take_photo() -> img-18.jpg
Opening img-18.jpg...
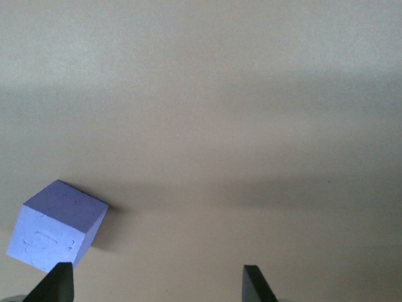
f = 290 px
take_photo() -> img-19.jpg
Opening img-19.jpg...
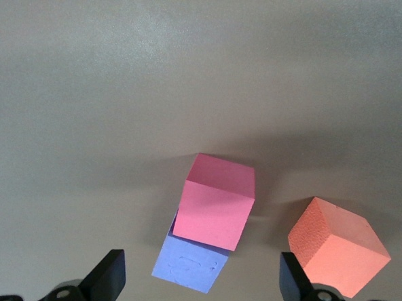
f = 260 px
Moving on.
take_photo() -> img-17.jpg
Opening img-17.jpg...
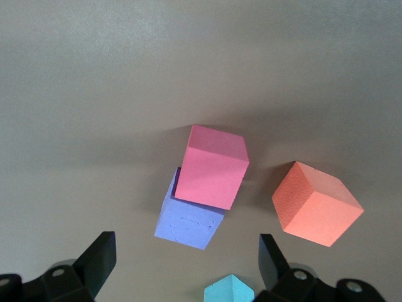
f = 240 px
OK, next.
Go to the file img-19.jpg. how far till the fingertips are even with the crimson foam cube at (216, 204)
0.060 m
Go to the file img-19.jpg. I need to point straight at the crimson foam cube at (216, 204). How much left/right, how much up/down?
0.008 m to the right, then 0.024 m up
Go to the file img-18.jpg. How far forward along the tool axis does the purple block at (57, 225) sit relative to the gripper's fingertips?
0.086 m
